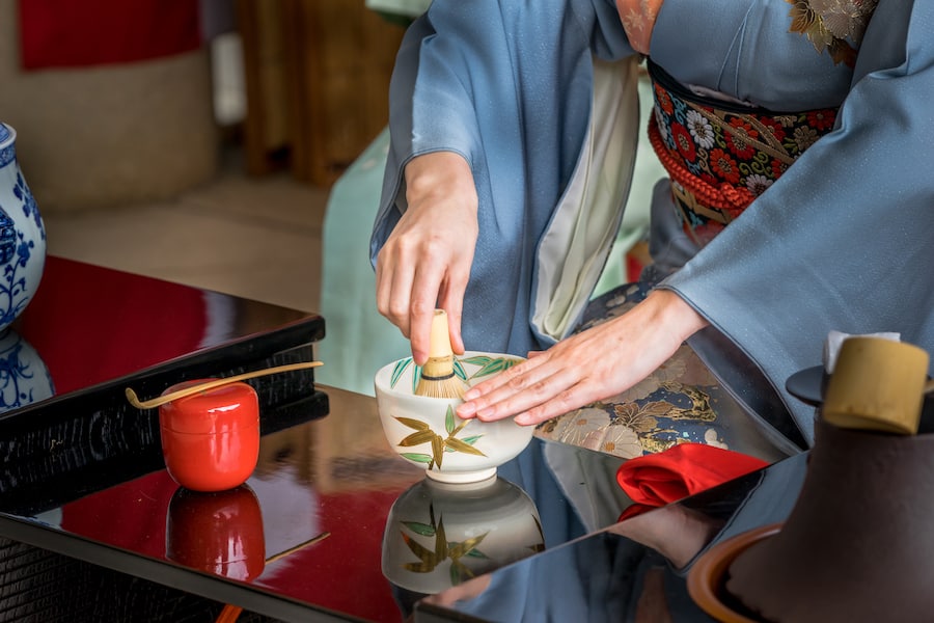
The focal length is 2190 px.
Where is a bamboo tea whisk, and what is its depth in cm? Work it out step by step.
Location: (440, 363)
Endpoints: (439, 309), (440, 397)
Span in pixels = √((440 − 439)² + (397 − 309)²) = 88 px
True span ≈ 7.2 cm
Depth = focal length × true span / span in pixels = 2190 × 7.2 / 88 = 179.2 cm
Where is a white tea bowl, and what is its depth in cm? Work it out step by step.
Location: (442, 426)
Endpoints: (376, 388), (517, 455)
Span in pixels = √((517 − 376)² + (455 − 388)²) = 156 px
True span ≈ 12.7 cm
Depth = focal length × true span / span in pixels = 2190 × 12.7 / 156 = 178.3 cm
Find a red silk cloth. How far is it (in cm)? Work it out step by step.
Location: (680, 473)
Endpoints: (622, 487), (766, 462)
Span in pixels = √((766 − 622)² + (487 − 462)²) = 146 px
True span ≈ 12.0 cm
Depth = focal length × true span / span in pixels = 2190 × 12.0 / 146 = 180.0 cm
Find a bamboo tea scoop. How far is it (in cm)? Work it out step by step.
Location: (215, 384)
Endpoints: (130, 403), (321, 361)
Span in pixels = √((321 − 130)² + (403 − 361)²) = 196 px
True span ≈ 16.5 cm
Depth = focal length × true span / span in pixels = 2190 × 16.5 / 196 = 184.4 cm
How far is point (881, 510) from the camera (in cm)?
142.7
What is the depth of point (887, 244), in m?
1.940
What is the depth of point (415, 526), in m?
1.765
